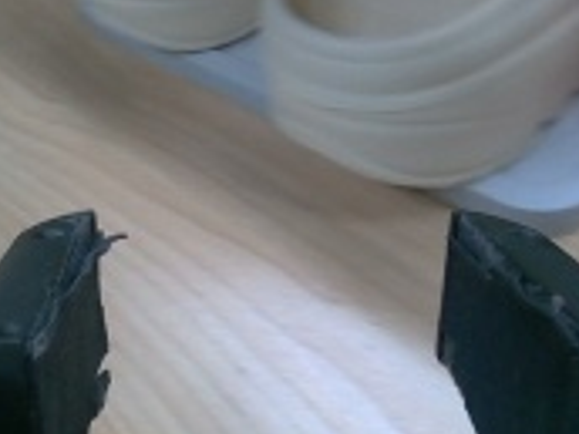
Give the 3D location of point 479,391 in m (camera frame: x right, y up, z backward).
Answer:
(0.024, -0.022, -0.095)

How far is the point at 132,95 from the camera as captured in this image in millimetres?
294

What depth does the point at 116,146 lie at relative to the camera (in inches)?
10.94

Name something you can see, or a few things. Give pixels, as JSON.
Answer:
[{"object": "beige slippers", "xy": [446, 11]}]

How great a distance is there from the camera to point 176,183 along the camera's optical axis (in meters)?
0.261

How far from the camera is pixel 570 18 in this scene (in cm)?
20.1

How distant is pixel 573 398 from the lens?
2.94 inches

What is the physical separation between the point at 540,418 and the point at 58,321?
0.171 feet

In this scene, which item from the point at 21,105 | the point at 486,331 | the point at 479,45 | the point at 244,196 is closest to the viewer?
the point at 486,331

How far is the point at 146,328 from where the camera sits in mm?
226

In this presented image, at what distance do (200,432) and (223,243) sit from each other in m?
0.064

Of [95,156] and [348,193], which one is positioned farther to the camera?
[95,156]

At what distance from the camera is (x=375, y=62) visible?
0.189 meters

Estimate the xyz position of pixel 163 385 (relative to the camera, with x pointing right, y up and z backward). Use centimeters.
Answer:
(-3.8, -5.0, -21.3)

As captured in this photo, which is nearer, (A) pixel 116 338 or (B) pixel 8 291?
(B) pixel 8 291

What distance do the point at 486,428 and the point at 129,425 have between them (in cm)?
13.8

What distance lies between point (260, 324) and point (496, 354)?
135 millimetres

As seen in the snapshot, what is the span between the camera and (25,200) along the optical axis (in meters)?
0.270
